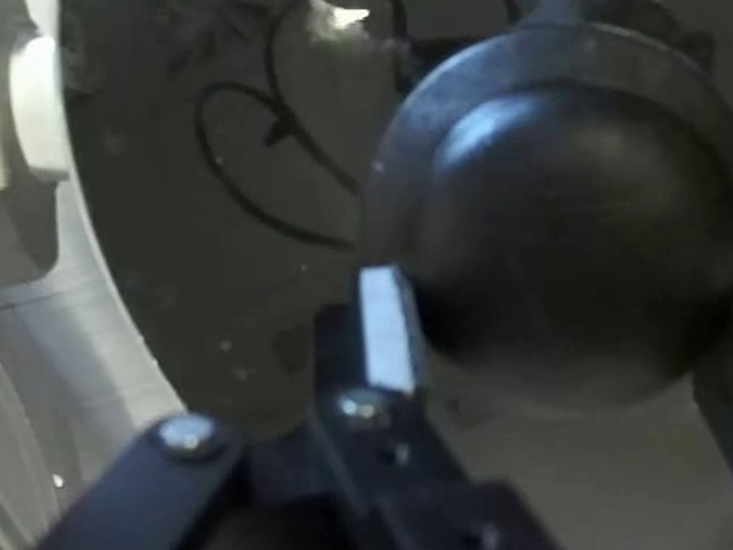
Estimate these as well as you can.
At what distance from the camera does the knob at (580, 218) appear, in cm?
15.4
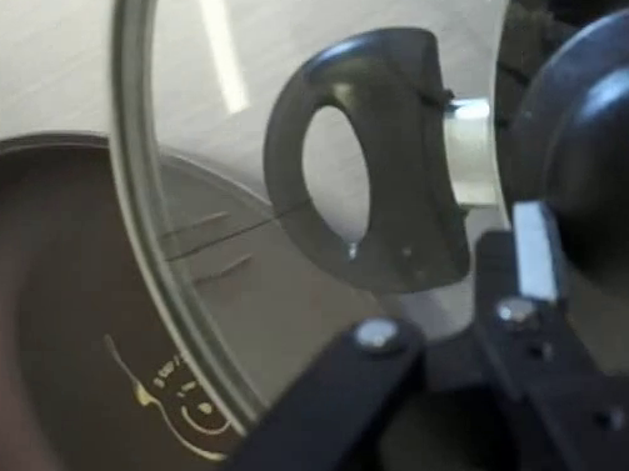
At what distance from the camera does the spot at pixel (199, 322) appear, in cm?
23.9
